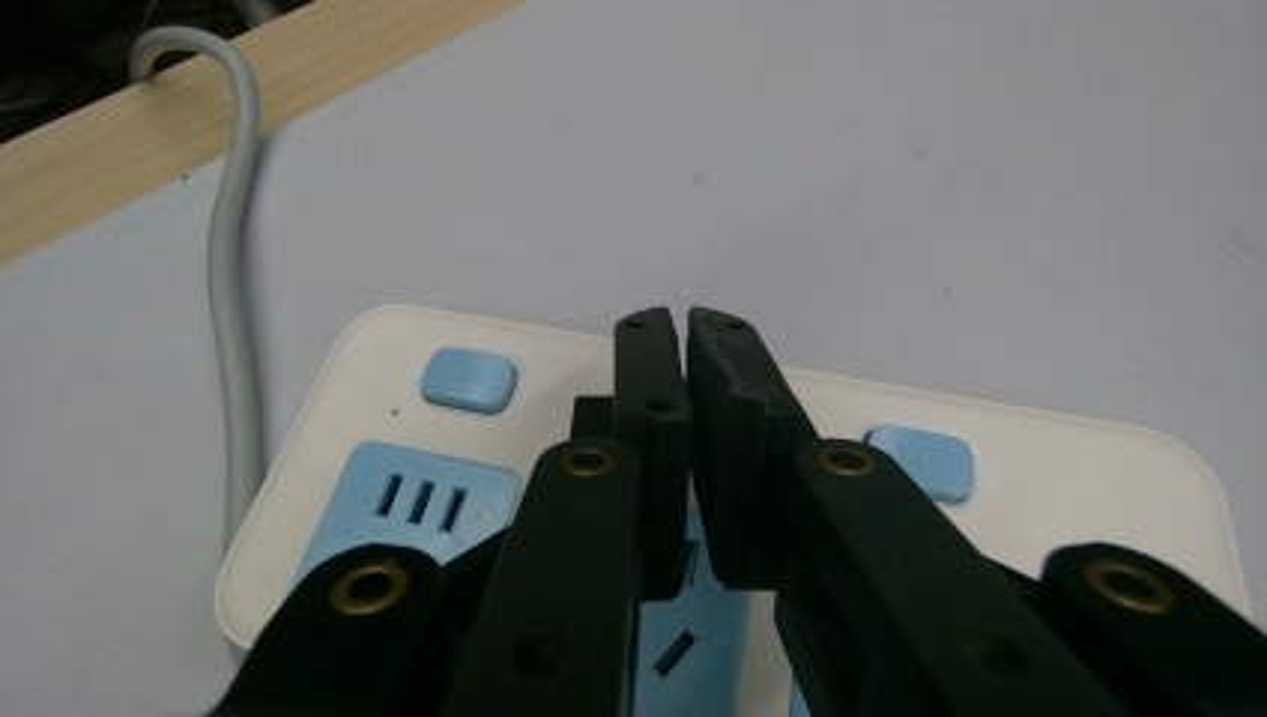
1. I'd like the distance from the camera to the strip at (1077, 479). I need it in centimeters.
Roughly 11.1 centimeters.
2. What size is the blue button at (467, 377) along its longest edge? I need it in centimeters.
around 1.8 centimeters
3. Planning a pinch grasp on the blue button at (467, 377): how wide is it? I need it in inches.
Looks like 0.5 inches.
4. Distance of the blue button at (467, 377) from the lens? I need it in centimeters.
That's 12.6 centimeters.
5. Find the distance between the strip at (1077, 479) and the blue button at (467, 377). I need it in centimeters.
Straight line: 11.1 centimeters.
